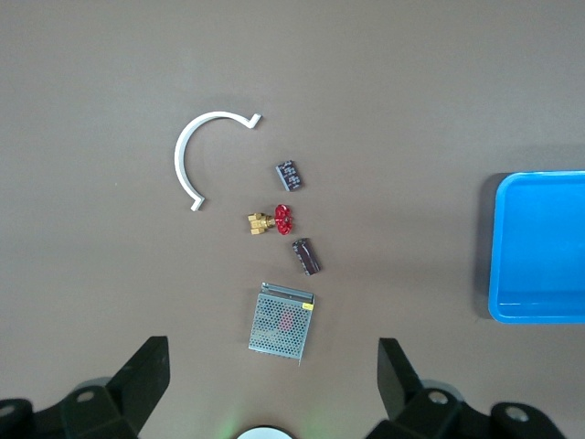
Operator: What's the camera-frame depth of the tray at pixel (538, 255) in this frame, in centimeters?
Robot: 62.1 cm
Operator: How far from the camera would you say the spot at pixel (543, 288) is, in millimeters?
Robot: 632 mm
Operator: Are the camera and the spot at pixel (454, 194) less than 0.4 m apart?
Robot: no
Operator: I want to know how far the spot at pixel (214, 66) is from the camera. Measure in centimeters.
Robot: 59.6 cm
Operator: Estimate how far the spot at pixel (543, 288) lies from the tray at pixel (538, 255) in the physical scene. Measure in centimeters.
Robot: 6.3 cm
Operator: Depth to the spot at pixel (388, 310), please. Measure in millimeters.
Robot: 656 mm
